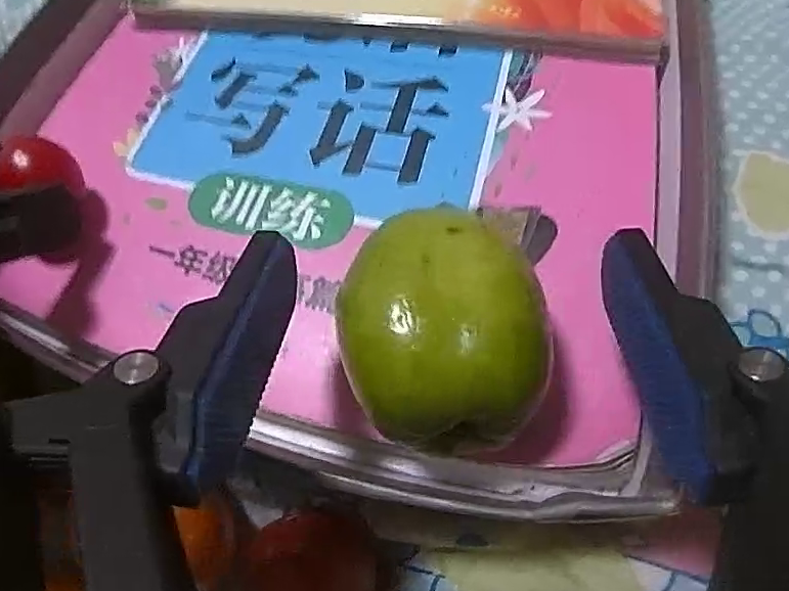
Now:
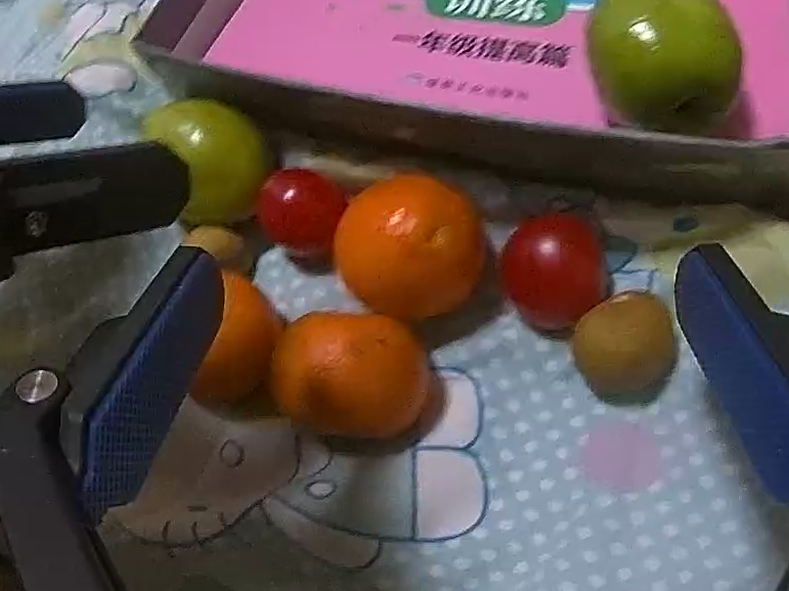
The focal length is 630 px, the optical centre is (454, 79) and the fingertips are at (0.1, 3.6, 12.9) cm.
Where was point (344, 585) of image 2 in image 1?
out of view
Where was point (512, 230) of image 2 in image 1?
[267, 518]
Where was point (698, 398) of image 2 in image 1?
out of view
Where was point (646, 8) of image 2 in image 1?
[409, 284]
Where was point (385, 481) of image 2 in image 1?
out of view
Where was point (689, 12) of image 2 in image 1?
[467, 299]
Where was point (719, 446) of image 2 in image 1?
out of view
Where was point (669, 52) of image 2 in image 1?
[433, 359]
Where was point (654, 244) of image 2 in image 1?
[438, 549]
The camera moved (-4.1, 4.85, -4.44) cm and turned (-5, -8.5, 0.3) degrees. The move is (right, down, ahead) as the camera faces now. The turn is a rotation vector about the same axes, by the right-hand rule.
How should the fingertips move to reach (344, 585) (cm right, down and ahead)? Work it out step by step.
Match in image 1: out of view, so can't triangulate
Depth: about 11.8 cm
Right of the camera: about -2.7 cm
Down from the camera: about 12.7 cm
From the fingertips = (right, down, depth) - fingertips = (-2.7, 12.7, 11.8) - (0.1, 3.6, 12.9) = (-2.8, 9.1, -1.1) cm
Between the fingers? no
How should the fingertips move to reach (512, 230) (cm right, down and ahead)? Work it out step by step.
Match in image 1: (267, 518)
Lens distortion: too large to triangulate
Depth: about 17.3 cm
Right of the camera = (x - centre x) * depth / focal length = (512 - 454) * 17.3 / 630 = 1.6 cm
Down from the camera = (y - centre y) * depth / focal length = (230 - 79) * 17.3 / 630 = 4.1 cm
From the fingertips = (right, down, depth) - fingertips = (1.6, 4.1, 17.3) - (0.1, 3.6, 12.9) = (1.5, 0.5, 4.4) cm
Between the fingers? no
